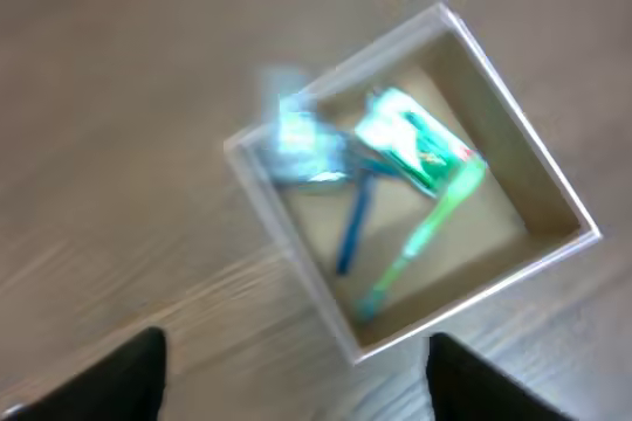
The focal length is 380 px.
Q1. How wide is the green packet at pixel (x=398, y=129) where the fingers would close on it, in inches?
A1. 2.1 inches.

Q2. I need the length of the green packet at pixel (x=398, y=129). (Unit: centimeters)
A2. 9.8 centimeters.

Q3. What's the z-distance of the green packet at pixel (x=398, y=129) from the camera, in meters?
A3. 0.343 meters.

